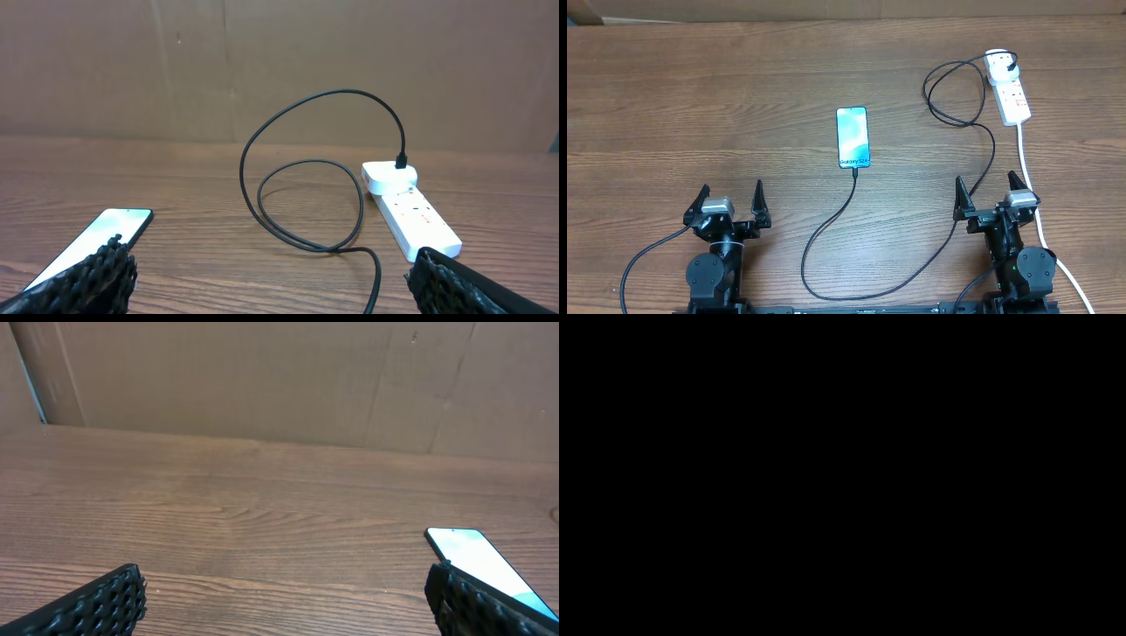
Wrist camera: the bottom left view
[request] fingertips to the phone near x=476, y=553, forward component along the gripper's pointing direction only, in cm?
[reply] Approximately 19.7 centimeters.
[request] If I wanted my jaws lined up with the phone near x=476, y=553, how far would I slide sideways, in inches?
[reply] Should be 9.4 inches right.
